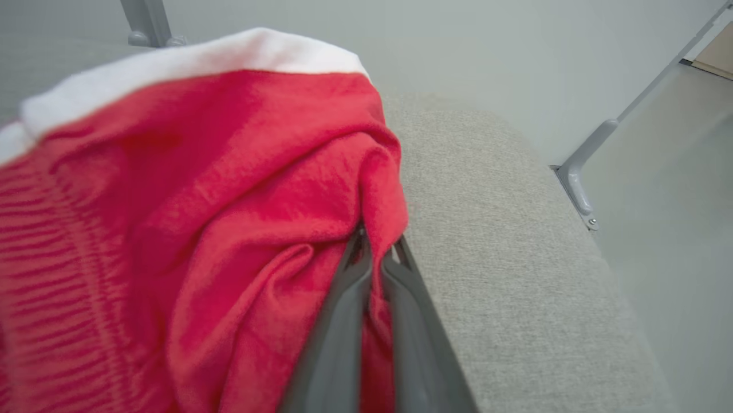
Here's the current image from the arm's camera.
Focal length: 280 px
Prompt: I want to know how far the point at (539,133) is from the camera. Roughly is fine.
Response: about 686 mm

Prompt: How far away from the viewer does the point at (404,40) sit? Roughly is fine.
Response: about 503 mm

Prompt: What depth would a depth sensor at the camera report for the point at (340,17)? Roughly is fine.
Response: about 469 mm

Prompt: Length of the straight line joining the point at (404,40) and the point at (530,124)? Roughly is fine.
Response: about 373 mm

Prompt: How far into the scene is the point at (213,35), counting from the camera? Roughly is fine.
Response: about 474 mm

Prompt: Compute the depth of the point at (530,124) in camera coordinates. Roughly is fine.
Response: about 664 mm

